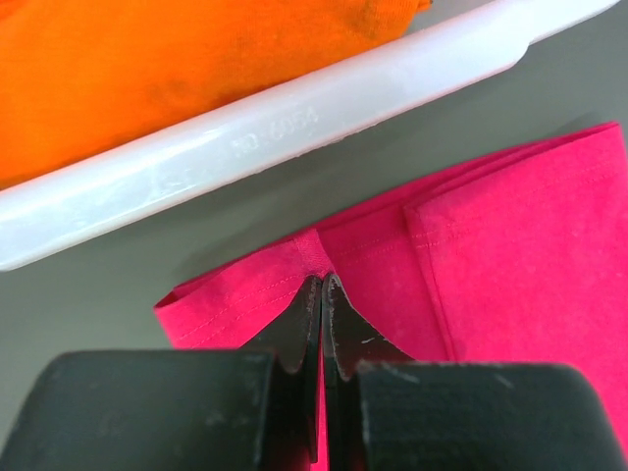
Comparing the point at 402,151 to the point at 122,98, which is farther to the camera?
the point at 402,151

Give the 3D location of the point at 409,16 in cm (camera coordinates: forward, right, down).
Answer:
(9.1, 2.2, -5.3)

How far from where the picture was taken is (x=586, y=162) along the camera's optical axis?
20.2 cm

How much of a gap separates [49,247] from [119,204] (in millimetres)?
19

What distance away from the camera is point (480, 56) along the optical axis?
9.6 cm

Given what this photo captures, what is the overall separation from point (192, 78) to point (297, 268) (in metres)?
0.102

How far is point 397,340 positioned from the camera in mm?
198

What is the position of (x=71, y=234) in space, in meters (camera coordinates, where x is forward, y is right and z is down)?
(0.087, -0.057, 0.000)

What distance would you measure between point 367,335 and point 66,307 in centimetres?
16.5

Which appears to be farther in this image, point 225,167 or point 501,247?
point 501,247

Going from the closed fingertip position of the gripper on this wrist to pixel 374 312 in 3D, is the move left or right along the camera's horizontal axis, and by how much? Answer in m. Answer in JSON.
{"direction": "right", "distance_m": 0.027}

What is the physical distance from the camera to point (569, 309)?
0.208m

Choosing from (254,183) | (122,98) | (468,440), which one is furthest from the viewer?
(254,183)

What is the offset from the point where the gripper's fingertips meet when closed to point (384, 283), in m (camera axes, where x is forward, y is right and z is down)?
(0.048, 0.033, 0.005)

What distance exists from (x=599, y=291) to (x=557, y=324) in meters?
0.031

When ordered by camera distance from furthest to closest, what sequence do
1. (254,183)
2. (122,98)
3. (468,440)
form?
(254,183) > (122,98) > (468,440)

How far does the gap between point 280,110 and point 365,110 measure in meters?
0.021

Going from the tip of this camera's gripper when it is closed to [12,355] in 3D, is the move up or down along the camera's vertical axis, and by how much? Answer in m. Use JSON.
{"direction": "down", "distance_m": 0.038}

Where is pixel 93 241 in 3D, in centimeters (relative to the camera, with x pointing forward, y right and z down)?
(18.6, -11.0, 0.3)

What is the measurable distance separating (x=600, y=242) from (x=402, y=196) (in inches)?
4.52

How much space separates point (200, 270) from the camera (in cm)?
19.1

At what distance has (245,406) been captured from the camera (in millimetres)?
32

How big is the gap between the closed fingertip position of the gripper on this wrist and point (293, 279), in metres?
0.025

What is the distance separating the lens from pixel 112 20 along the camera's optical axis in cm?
7.9

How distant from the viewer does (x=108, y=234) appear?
0.187 m

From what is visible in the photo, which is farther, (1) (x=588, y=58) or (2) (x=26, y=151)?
(1) (x=588, y=58)

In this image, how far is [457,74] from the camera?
9.6 cm
